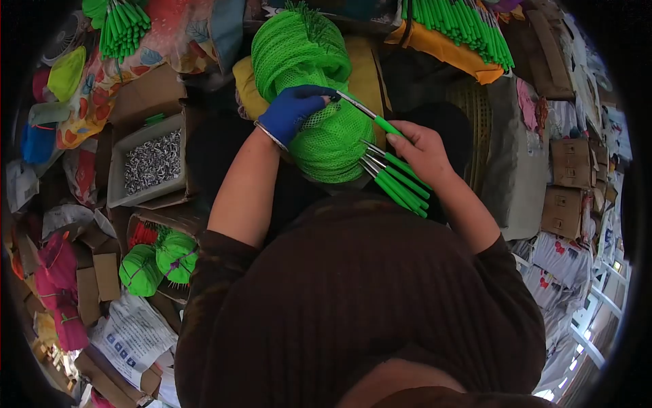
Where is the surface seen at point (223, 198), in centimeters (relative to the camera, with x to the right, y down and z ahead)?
(-14.0, -2.1, 27.9)

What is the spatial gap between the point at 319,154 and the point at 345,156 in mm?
52

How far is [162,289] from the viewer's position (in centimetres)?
68.8

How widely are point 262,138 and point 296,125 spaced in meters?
0.053

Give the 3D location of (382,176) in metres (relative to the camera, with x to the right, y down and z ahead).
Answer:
(0.120, -0.071, 0.386)

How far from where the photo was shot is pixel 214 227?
27.5 cm

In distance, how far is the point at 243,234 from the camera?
269mm

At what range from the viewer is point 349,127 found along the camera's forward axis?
0.341 m

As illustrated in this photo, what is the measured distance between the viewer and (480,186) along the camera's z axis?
56.7cm

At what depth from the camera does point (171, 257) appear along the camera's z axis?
544 mm

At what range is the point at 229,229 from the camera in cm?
26.8

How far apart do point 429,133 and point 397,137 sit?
49 mm

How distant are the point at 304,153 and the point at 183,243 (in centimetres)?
51.8

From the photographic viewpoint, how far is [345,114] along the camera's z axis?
324 mm

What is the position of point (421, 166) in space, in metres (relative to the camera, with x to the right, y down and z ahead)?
(0.141, -0.065, 0.261)

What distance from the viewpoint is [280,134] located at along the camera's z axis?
0.276 meters

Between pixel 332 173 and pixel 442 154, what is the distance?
22.8 centimetres
